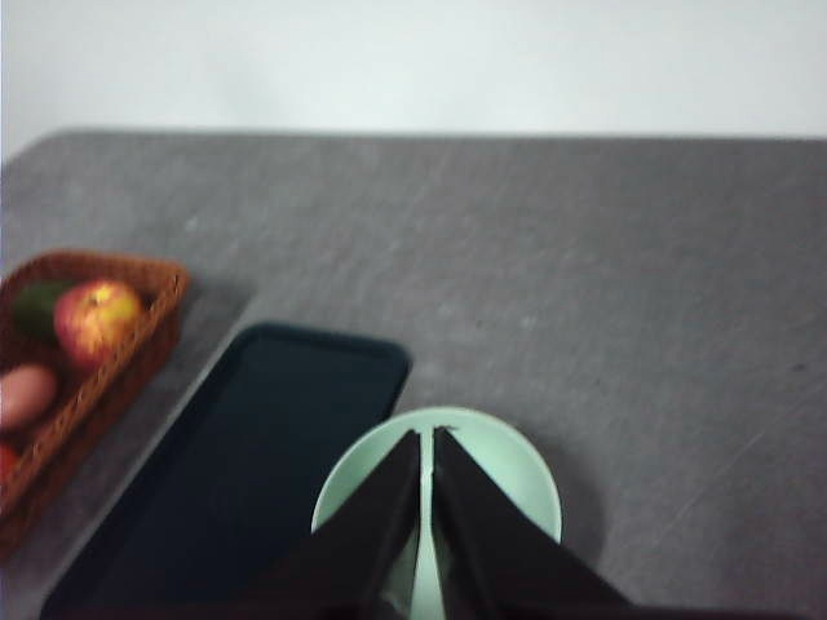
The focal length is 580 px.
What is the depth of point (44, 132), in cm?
94.3
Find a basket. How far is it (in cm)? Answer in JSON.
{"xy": [91, 401], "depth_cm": 42.5}
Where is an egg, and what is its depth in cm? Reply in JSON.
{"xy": [27, 386], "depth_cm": 46.4}
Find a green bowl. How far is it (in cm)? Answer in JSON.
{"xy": [504, 452], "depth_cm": 35.4}
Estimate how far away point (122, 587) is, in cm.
37.8
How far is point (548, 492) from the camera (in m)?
0.32
